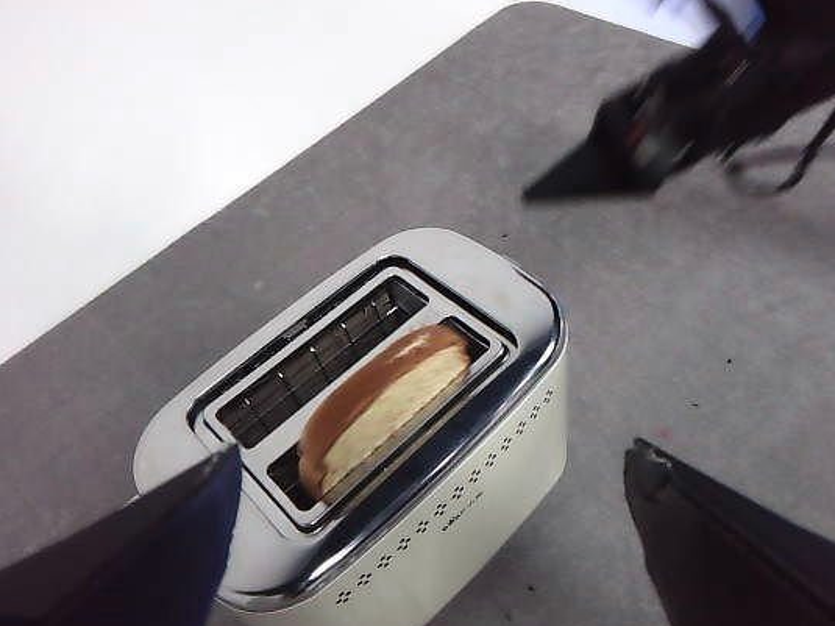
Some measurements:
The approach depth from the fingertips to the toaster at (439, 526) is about 0.217 m.
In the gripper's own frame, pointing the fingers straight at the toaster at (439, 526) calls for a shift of 0.003 m right and 0.175 m down.
